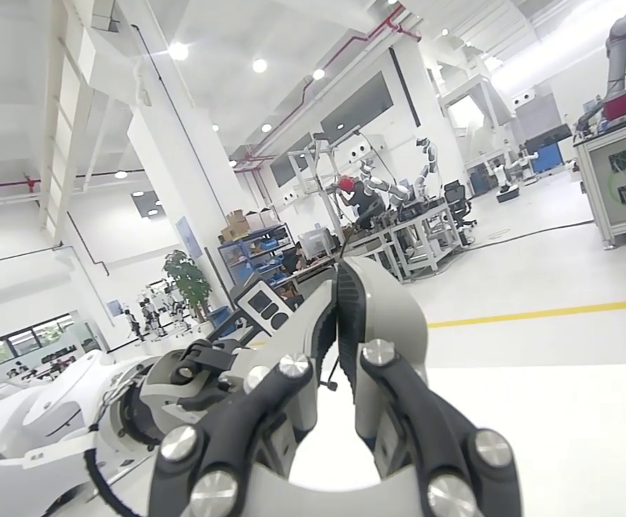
Using depth, how far is the spot at pixel [144, 403] from the spot at pixel [515, 408]? 0.52 m
Which is more close to camera, the spot at pixel [148, 113] or the spot at pixel [145, 222]? The spot at pixel [148, 113]
how far away is the spot at pixel [295, 128] from the spot at pixel [591, 347] 7.63 m
please estimate depth for the spot at pixel [150, 205] 7.69 m
